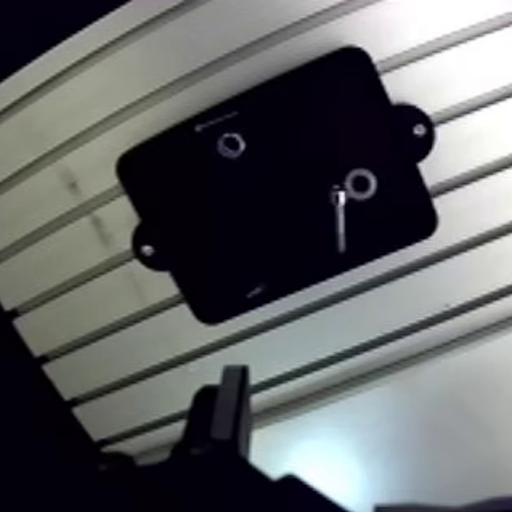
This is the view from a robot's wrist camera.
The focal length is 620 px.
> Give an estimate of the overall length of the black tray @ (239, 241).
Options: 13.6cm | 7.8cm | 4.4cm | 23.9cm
23.9cm
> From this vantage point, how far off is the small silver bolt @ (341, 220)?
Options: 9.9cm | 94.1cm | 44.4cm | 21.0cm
44.4cm
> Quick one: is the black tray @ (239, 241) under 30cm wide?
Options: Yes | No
Yes
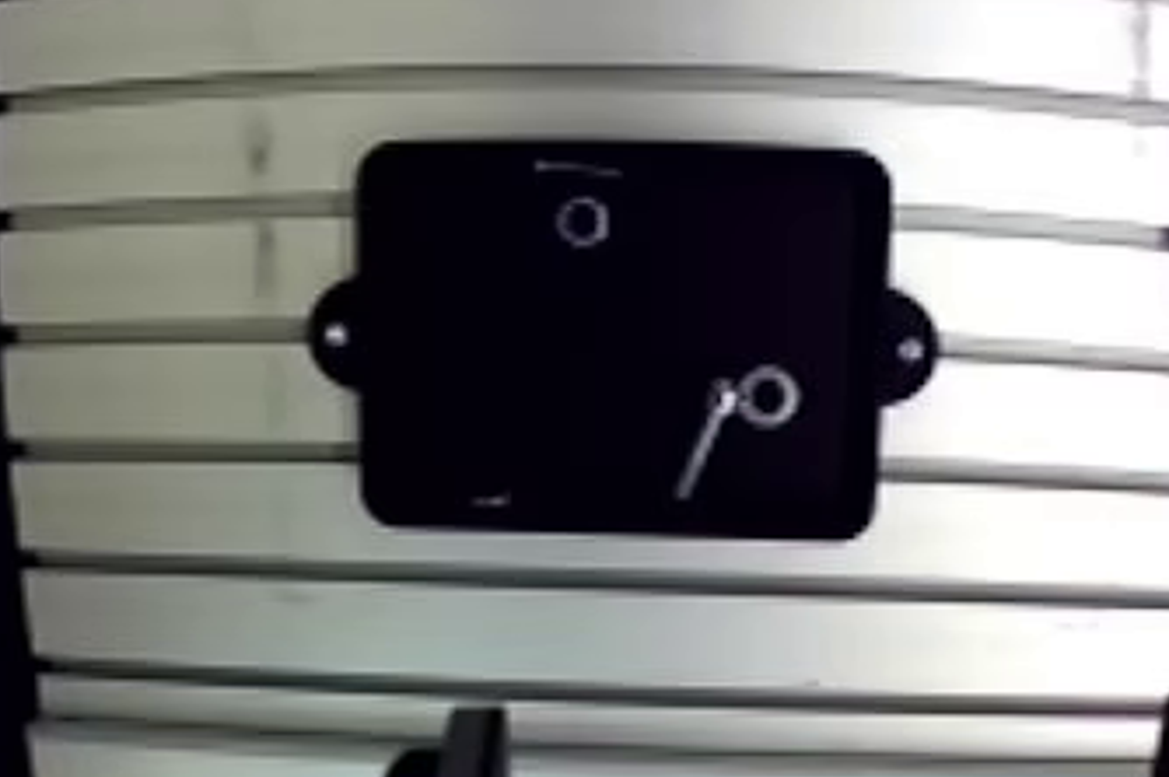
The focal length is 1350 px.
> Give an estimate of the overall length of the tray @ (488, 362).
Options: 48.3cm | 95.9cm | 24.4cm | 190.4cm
24.4cm
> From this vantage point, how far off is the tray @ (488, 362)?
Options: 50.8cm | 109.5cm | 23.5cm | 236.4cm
50.8cm
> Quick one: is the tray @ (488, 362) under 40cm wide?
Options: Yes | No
Yes
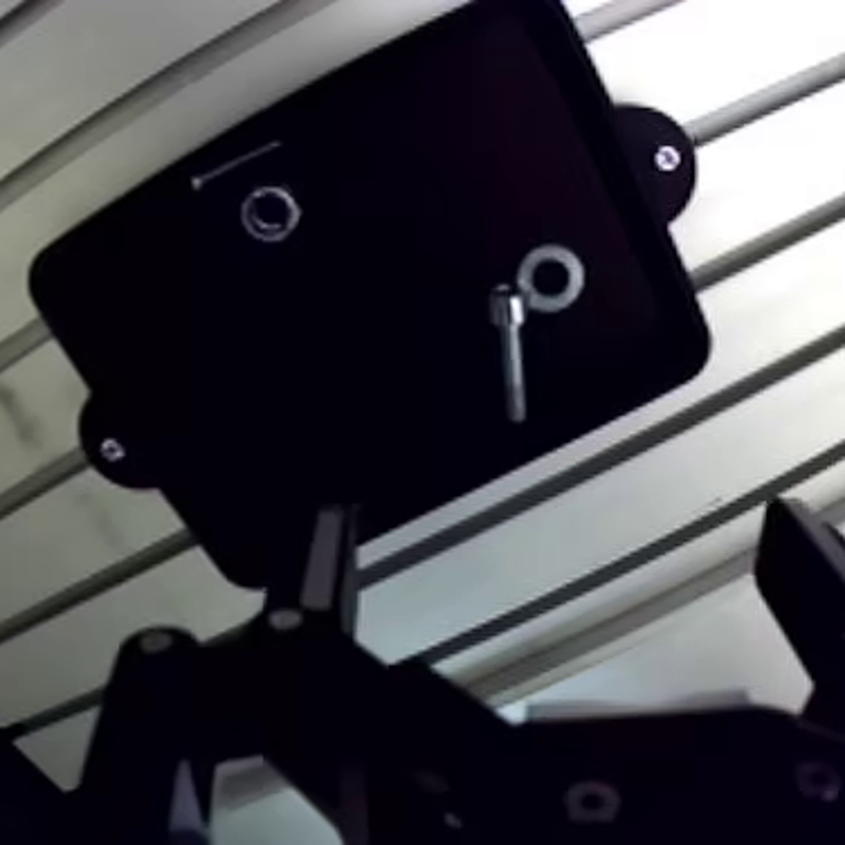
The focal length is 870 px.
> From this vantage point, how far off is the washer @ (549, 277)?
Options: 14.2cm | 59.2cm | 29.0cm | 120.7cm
29.0cm
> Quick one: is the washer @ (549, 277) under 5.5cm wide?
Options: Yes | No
Yes
